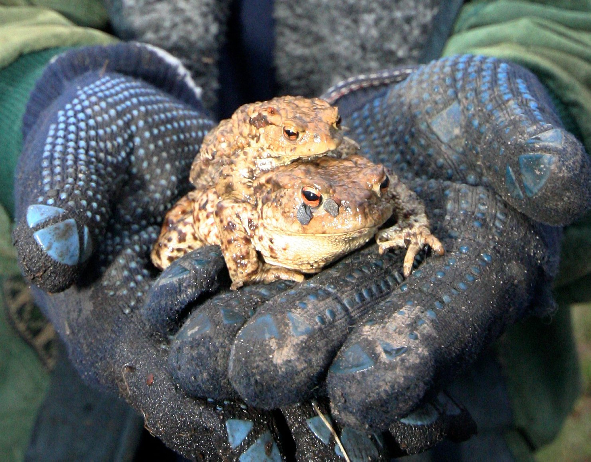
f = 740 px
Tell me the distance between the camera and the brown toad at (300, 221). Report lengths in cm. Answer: 21.1
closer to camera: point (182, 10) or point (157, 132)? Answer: point (157, 132)
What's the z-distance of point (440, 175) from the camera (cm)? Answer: 25.0
